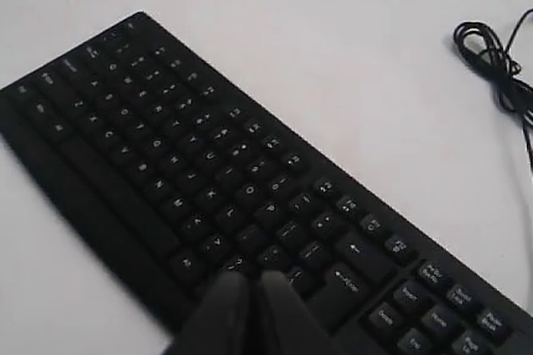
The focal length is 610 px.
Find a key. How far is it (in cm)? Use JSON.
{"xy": [345, 290], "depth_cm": 33.1}
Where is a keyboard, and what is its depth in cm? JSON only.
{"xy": [174, 172], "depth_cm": 38.5}
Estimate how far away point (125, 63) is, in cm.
44.7
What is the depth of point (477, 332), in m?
0.314
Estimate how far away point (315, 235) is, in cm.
35.2
